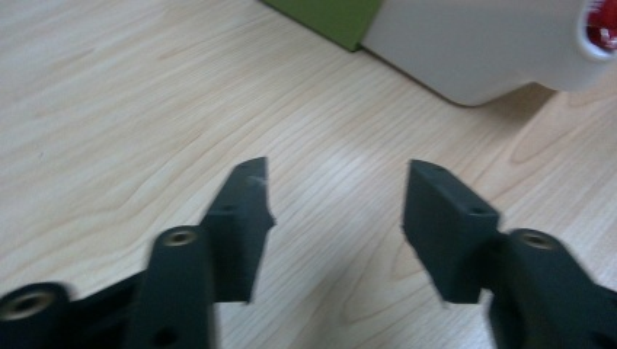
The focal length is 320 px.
### I want to know how far the tray at pixel (480, 50) is from the camera. In inches, please. Number only.
6.0

### What's the depth of pixel (184, 127) in this frame? In inches, please. Number only.
7.7

### From the camera's point of view, is pixel (307, 287) more than 9 in away? (Y/N)
N

### how much behind pixel (507, 285) is pixel (182, 172)
In inches, please. Number only.
4.3

### Roughly how far is the tray at pixel (480, 50) from pixel (473, 101) in the actual scene? In inches, please. Number only.
1.2

